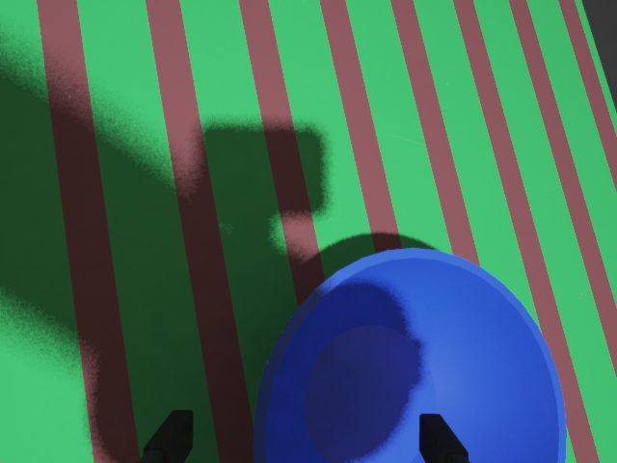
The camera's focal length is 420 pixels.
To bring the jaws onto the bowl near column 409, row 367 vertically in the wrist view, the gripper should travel 8 mm up.
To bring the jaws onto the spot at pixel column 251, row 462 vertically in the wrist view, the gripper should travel 17 mm down.
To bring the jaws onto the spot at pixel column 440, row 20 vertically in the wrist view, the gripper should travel 161 mm up.
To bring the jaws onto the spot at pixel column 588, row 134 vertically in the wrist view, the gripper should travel 110 mm up.
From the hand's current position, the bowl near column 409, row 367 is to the right.
